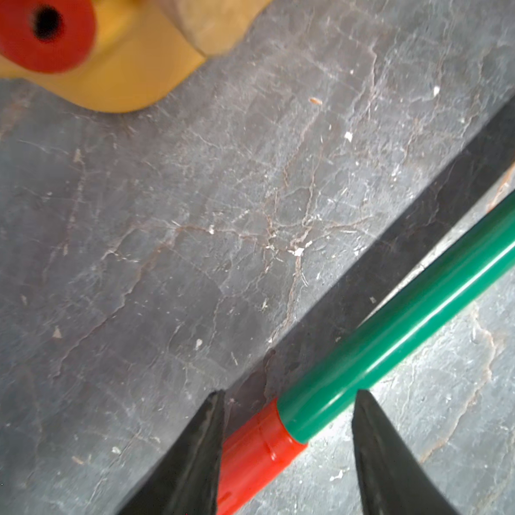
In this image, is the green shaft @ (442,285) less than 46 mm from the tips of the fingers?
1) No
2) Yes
1
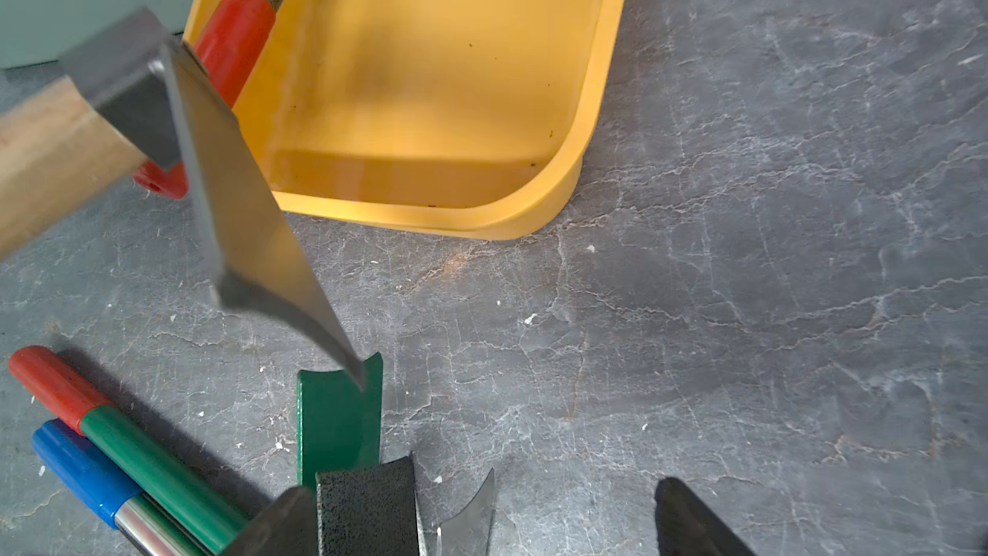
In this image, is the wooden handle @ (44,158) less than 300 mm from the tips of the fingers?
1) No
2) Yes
2
